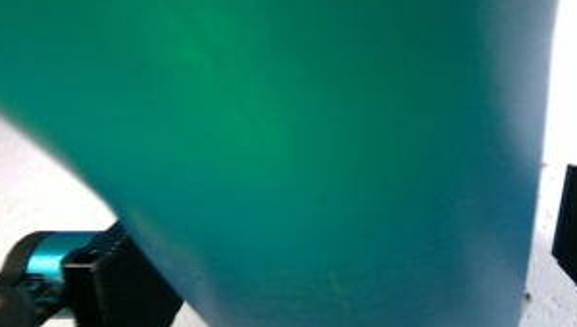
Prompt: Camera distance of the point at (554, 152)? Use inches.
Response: 7

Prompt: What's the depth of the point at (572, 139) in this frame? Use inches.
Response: 7

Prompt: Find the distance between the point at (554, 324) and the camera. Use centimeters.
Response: 13

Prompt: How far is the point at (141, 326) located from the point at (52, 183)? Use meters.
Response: 0.21

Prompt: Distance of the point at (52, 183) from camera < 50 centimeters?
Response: Yes

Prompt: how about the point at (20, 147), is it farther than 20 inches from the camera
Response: No

